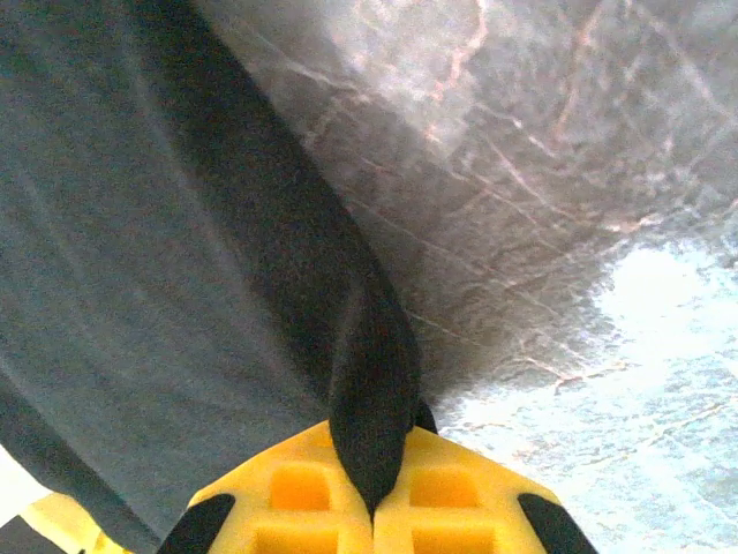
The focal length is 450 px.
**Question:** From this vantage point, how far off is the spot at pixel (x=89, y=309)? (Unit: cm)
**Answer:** 12.7 cm

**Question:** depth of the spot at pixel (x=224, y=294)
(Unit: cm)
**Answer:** 9.7 cm

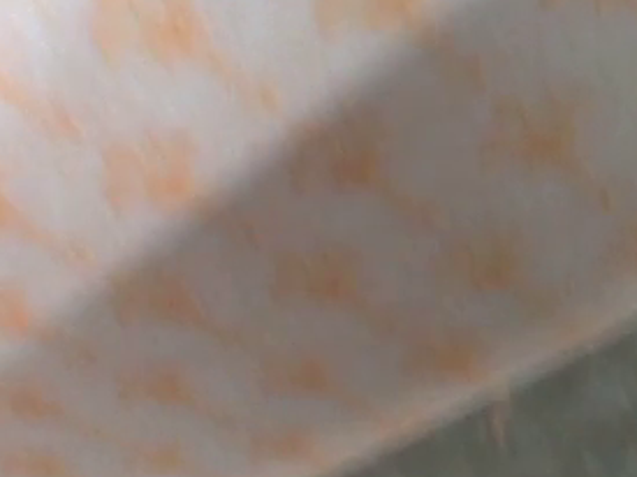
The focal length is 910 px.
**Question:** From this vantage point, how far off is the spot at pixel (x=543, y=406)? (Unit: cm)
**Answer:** 57.9 cm

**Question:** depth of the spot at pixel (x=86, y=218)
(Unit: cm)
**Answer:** 46.4 cm

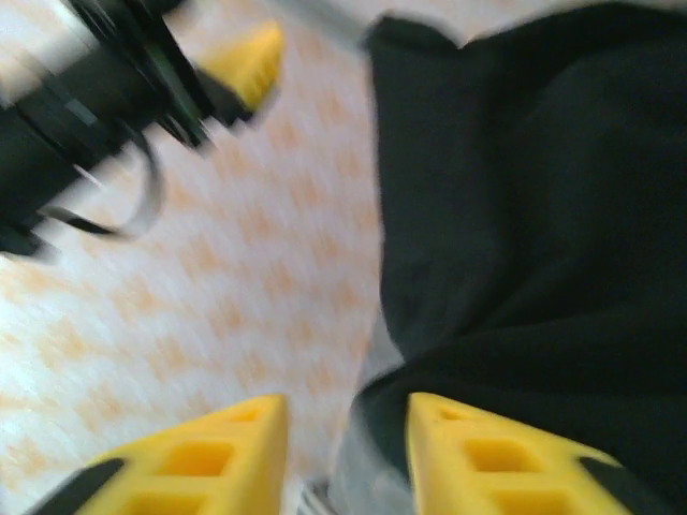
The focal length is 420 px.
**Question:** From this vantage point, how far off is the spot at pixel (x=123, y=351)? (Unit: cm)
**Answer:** 52.7 cm

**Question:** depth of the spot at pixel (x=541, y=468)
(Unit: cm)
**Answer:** 6.2 cm

